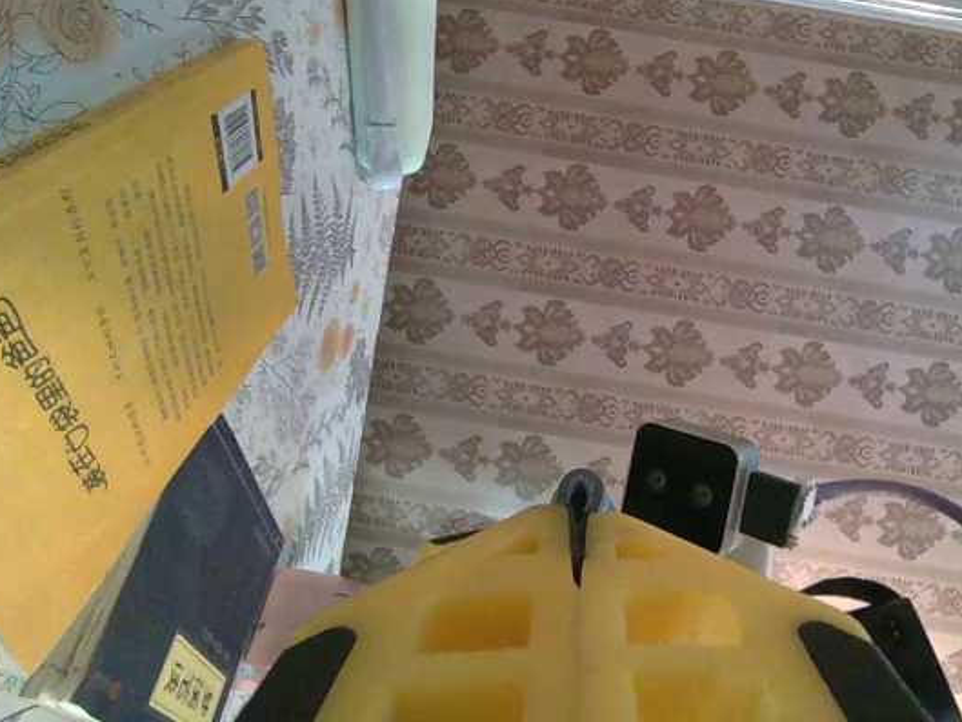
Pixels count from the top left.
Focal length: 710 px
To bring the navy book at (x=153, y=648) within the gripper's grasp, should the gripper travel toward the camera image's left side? yes
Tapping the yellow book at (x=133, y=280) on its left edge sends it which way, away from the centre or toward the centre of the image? toward the centre
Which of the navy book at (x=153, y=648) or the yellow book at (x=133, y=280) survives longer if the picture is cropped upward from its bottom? the yellow book
